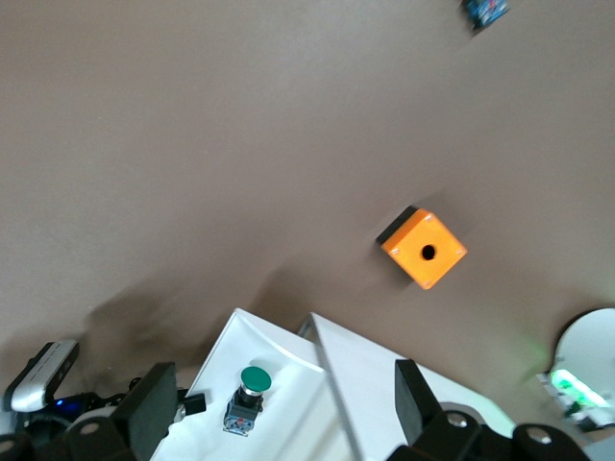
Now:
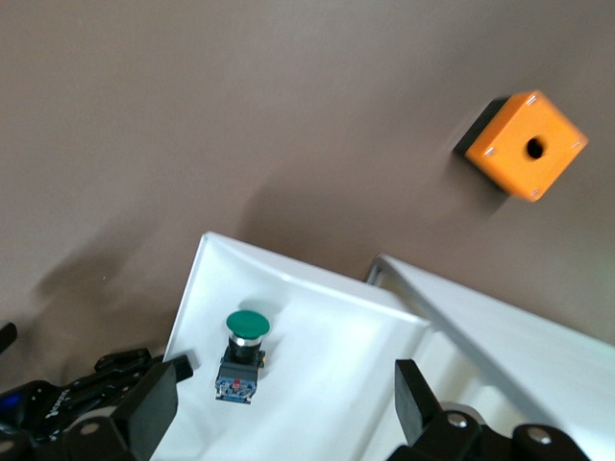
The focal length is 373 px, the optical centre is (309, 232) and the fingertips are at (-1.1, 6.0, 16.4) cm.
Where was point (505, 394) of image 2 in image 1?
[347, 436]
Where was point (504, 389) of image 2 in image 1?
[348, 433]
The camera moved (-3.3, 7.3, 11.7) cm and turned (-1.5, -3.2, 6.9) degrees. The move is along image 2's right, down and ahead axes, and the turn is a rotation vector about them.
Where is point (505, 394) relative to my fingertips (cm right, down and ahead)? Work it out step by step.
In image 1: (347, 436)
Lens distortion: small
With the camera's turn undone = (347, 436) rotated by (1.5, 3.2, -6.9) degrees = (391, 418)
Parallax in x = 391 - 505 = -114 px
Pixels from centre = 391 - 309 = 82 px
Depth = (focal length * move right - pixels from centre * move ahead) / parallax = (373 * (-3.3) - 82 * 11.7) / (-114) = (-1230.9 - 959.4) / (-114) = -2190.3 / (-114) = 19.2 cm
Right of the camera: about 10.2 cm
Down from the camera: about 8.5 cm
Offset = (right, down, depth) - fingertips = (10.2, 8.5, 19.2) - (-1.1, 6.0, 16.4) = (11.3, 2.5, 2.8) cm
Would closing now pinch that exact spot? no
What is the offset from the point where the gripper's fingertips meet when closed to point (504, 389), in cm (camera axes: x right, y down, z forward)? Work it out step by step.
In image 1: (348, 433)
Lens distortion: small
With the camera's turn undone = (348, 433) rotated by (1.5, 3.2, -6.9) degrees = (392, 415)
Parallax in x = 392 - 504 = -112 px
Pixels from centre = 392 - 309 = 83 px
Depth = (focal length * move right - pixels from centre * move ahead) / parallax = (373 * (-3.3) - 83 * 11.7) / (-112) = (-1230.9 - 971.1) / (-112) = -2202 / (-112) = 19.7 cm
Right of the camera: about 10.4 cm
Down from the camera: about 8.4 cm
Offset = (right, down, depth) - fingertips = (10.4, 8.4, 19.7) - (-1.1, 6.0, 16.4) = (11.5, 2.4, 3.3) cm
Would closing now pinch that exact spot? no
